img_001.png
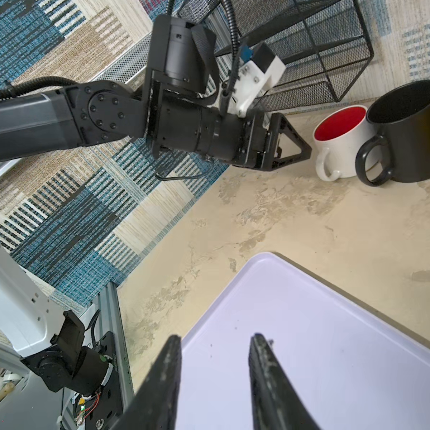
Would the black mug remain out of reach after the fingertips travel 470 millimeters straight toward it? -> no
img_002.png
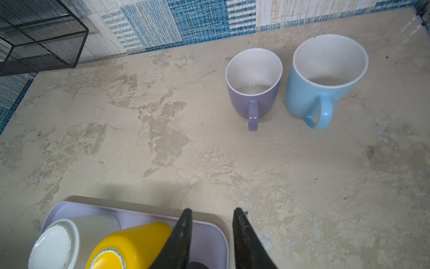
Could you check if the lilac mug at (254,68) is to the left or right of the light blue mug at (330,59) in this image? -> left
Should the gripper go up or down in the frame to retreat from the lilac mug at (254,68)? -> down
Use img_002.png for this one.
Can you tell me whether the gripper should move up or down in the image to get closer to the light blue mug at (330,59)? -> up
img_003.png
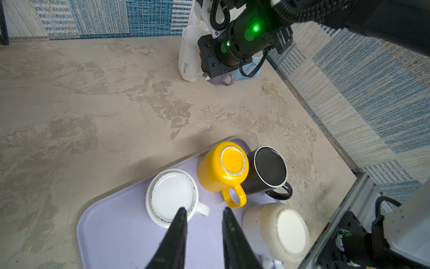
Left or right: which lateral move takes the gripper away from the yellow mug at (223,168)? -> left
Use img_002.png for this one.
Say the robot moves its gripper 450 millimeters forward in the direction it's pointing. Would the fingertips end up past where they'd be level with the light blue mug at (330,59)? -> yes
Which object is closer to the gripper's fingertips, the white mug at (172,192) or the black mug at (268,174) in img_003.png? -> white mug
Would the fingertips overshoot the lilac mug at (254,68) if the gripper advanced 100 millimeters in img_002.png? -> no
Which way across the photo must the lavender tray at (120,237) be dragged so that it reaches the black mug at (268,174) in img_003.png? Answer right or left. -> right
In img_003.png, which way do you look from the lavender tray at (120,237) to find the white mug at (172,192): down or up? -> up
